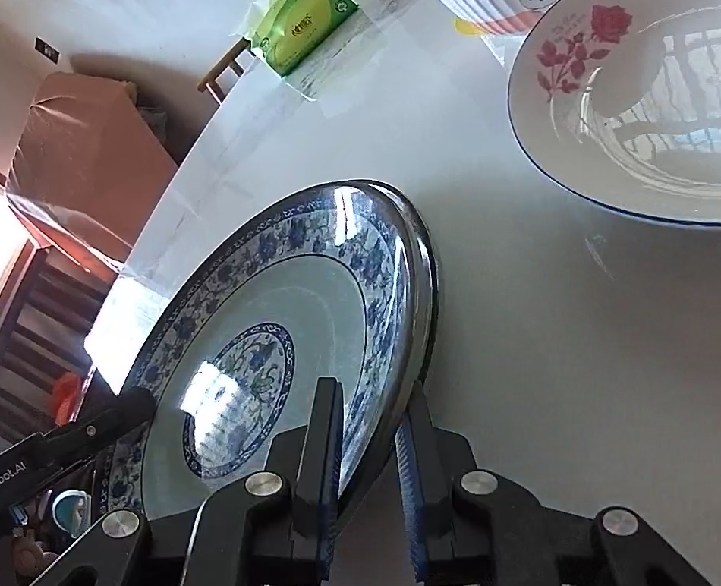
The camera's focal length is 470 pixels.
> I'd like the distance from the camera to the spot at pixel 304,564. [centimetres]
6.8 centimetres
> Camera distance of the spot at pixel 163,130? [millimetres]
2191 millimetres
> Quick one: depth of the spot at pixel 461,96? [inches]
9.7 inches
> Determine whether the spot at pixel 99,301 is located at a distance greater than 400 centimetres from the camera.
no
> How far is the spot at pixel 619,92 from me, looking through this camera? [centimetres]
16.4 centimetres
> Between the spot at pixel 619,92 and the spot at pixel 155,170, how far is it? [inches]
90.6 inches
